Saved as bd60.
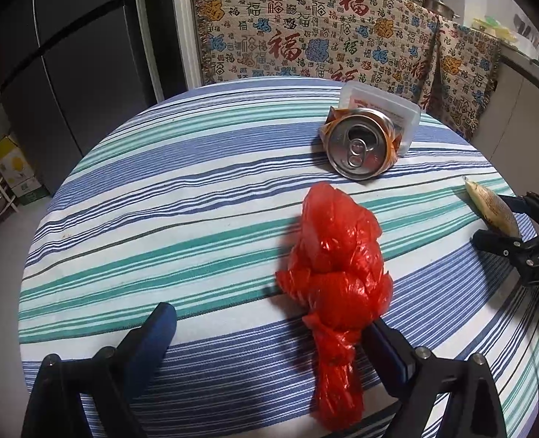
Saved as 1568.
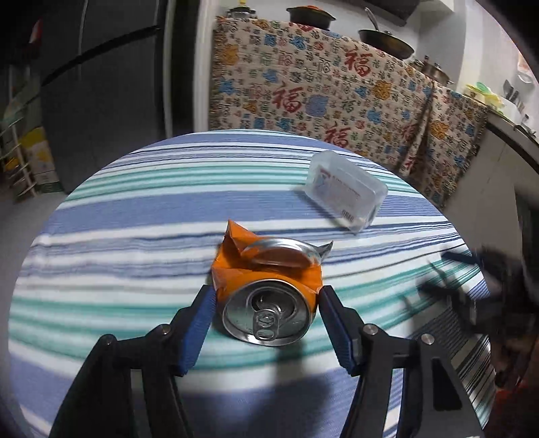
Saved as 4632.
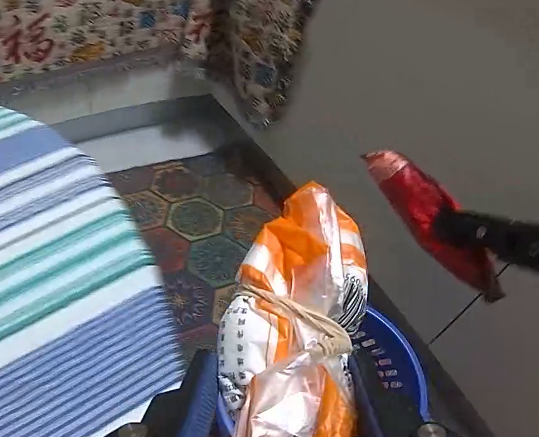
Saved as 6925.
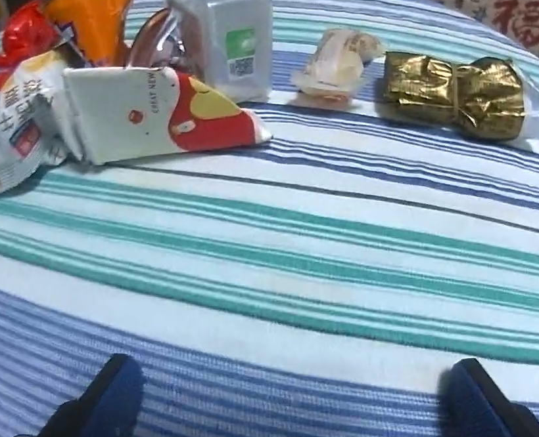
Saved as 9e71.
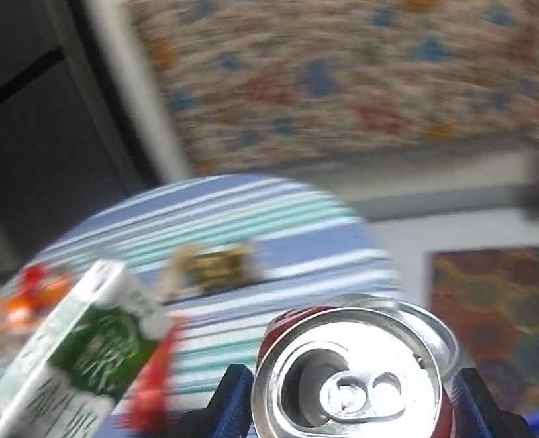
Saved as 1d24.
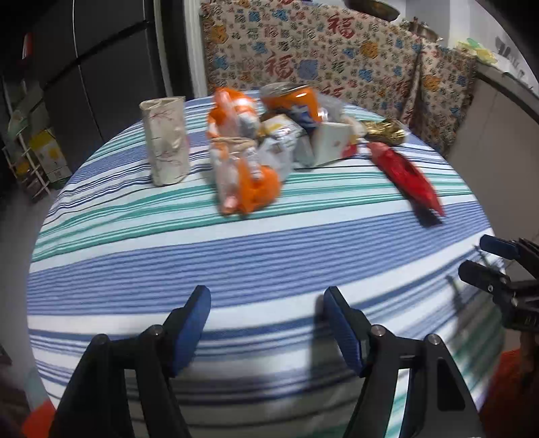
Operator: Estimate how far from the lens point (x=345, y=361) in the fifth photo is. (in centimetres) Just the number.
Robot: 11
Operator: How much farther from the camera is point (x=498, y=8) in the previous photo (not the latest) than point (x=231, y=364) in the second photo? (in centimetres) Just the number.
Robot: 58
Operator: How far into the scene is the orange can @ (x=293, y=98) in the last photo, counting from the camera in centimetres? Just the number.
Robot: 16
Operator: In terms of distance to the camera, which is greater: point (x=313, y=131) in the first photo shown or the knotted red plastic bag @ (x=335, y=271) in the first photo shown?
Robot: point (x=313, y=131) in the first photo shown
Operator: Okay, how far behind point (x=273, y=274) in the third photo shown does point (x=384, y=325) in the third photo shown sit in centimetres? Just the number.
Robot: 34
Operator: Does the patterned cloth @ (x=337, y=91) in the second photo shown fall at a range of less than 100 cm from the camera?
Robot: Yes
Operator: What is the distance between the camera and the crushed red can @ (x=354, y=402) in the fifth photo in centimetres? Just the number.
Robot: 10
